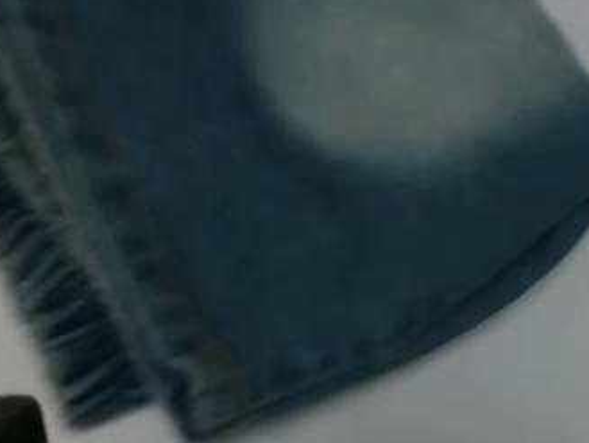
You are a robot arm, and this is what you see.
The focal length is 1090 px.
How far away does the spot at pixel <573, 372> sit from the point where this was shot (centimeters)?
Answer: ~40.1 centimeters
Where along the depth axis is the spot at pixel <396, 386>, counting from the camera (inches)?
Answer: ~14.7 inches
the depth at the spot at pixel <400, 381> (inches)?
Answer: ~14.8 inches
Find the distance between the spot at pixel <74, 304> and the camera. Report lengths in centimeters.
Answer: ~34.8 centimeters
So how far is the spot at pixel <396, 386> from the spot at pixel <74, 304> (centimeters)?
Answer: ~11.0 centimeters
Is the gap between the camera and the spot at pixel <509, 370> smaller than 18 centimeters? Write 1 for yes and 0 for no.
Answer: 0
